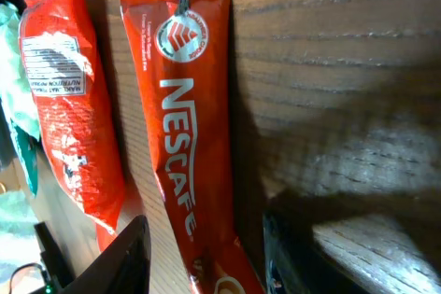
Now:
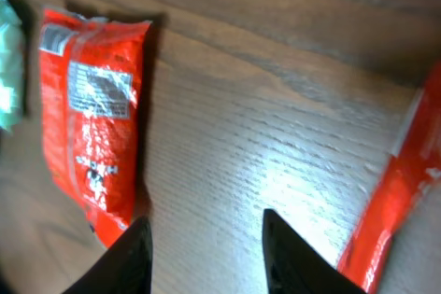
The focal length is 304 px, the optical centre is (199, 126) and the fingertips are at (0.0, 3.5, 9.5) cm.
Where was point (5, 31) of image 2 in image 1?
[6, 34]
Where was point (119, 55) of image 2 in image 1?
[53, 15]
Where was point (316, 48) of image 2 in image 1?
out of view
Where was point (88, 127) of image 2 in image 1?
[48, 112]
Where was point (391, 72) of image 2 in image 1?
out of view
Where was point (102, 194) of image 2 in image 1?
[77, 192]
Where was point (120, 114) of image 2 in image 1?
[74, 90]
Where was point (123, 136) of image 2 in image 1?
[84, 117]
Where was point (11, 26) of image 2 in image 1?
[9, 29]
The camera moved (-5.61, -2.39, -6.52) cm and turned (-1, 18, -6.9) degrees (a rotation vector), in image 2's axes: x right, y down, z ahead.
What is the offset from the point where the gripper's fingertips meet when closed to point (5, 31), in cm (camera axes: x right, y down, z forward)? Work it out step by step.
Match in image 1: (6, 34)
Lens distortion: small
With the camera's turn undone = (6, 34) rotated by (1, -18, 6.9) degrees = (-151, -39)
Disparity in x = -151 - 5 = -156 px
Pixels from centre = -151 - 199 = -350 px
Depth = (focal length * move right - pixels from centre * move ahead) / disparity = (304 * (-5.61) - (-350) * (-6.52)) / (-156) = (-1705.44 - 2282) / (-156) = -3987.44 / (-156) = 25.6 cm
Right of the camera ~ -16.5 cm
Down from the camera ~ -8.1 cm
Offset = (right, down, depth) - fingertips = (-16.5, -8.1, 25.6) - (0.0, 3.5, 9.5) = (-16.5, -11.6, 16.1) cm
If I closed now, would that point be between the fingertips? no
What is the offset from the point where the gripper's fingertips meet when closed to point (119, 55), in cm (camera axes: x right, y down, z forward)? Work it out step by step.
Match in image 1: (53, 15)
Lens distortion: small
With the camera's turn undone = (53, 15) rotated by (1, -18, 6.9) degrees = (-72, -46)
Disparity in x = -72 - 119 = -191 px
Pixels from centre = -72 - 199 = -271 px
Depth = (focal length * move right - pixels from centre * move ahead) / disparity = (304 * (-5.61) - (-271) * (-6.52)) / (-191) = (-1705.44 - 1766.92) / (-191) = -3472.36 / (-191) = 18.2 cm
Right of the camera = (x - centre x) * depth / focal length = (119 - 199) * 18.2 / 304 = -4.8 cm
Down from the camera = (y - centre y) * depth / focal length = (55 - 126) * 18.2 / 304 = -4.3 cm
Offset = (right, down, depth) - fingertips = (-4.8, -4.3, 18.2) - (0.0, 3.5, 9.5) = (-4.8, -7.8, 8.7) cm
If I closed now, would that point be between the fingertips? no
